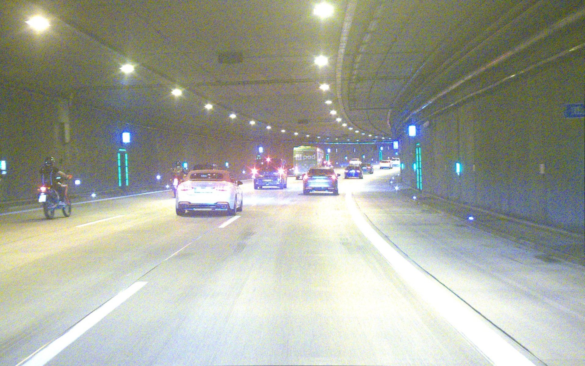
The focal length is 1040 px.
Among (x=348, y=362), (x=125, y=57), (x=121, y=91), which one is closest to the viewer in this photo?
(x=348, y=362)

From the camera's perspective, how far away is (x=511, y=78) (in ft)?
89.6

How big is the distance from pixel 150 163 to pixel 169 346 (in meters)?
54.2

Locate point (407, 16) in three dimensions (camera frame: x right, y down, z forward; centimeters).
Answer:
(289, -401, 2588)

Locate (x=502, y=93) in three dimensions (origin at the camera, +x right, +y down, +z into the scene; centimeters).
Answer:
(586, -236, 2880)

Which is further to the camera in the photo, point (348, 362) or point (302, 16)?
point (302, 16)

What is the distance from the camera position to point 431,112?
50.7 m

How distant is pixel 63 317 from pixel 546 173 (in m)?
15.5

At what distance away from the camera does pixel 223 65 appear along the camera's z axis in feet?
123

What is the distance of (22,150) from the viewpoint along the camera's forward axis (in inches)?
1508

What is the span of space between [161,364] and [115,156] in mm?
46382

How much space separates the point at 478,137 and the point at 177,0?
14.2 m

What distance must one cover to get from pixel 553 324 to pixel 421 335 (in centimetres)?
154

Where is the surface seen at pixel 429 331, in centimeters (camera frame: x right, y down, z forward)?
(128, 140, 963)

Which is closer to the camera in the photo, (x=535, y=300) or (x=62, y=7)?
(x=535, y=300)

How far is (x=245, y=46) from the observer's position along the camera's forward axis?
3176cm

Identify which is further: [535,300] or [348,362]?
[535,300]

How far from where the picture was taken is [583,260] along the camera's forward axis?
16.6m

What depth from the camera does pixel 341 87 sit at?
49.6 m

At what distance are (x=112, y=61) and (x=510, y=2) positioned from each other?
15.3m

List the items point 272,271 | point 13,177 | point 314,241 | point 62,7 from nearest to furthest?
point 272,271
point 314,241
point 62,7
point 13,177

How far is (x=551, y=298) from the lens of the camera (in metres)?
12.2

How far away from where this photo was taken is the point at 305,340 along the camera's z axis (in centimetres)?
907
